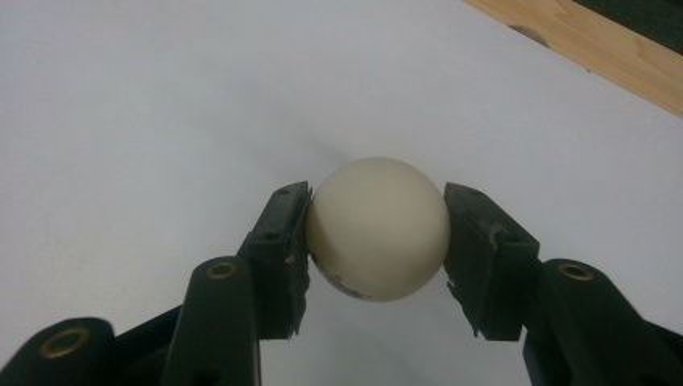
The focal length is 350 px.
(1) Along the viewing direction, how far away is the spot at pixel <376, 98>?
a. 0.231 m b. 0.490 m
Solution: a. 0.231 m
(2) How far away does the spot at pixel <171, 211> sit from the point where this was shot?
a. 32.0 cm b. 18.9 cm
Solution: b. 18.9 cm
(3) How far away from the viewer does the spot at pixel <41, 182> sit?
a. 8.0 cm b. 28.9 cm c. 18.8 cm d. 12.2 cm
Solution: c. 18.8 cm
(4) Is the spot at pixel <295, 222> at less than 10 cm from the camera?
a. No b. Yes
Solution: b. Yes
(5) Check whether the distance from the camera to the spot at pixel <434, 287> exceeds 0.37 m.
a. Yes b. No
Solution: b. No
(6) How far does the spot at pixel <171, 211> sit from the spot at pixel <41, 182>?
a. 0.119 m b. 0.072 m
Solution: b. 0.072 m
